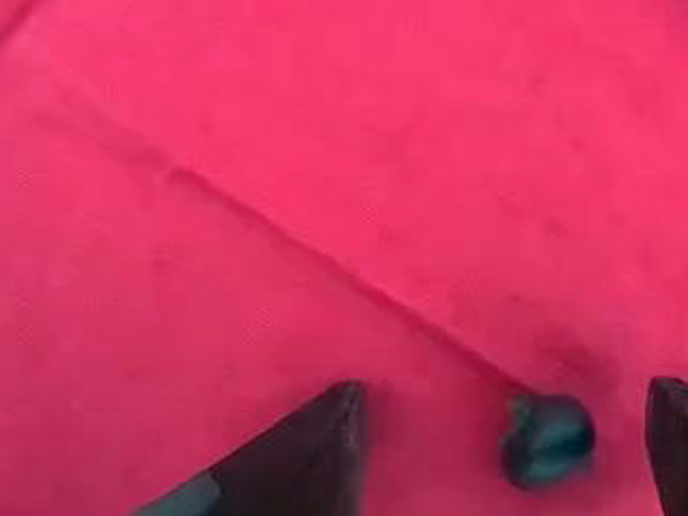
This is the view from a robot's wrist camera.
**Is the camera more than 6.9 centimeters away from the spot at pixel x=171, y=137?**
yes

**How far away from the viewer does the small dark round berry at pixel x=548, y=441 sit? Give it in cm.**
10.3 centimeters

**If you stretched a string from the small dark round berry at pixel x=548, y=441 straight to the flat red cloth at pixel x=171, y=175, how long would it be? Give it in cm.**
7.0 centimeters

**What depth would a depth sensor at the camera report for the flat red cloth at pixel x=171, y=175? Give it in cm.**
10.9 centimeters

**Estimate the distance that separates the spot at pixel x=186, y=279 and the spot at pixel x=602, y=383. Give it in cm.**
6.8 centimeters

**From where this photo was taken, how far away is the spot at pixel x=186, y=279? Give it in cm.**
10.8 centimeters

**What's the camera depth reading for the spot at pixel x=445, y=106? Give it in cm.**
11.2 centimeters

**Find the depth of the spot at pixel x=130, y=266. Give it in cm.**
10.8 centimeters

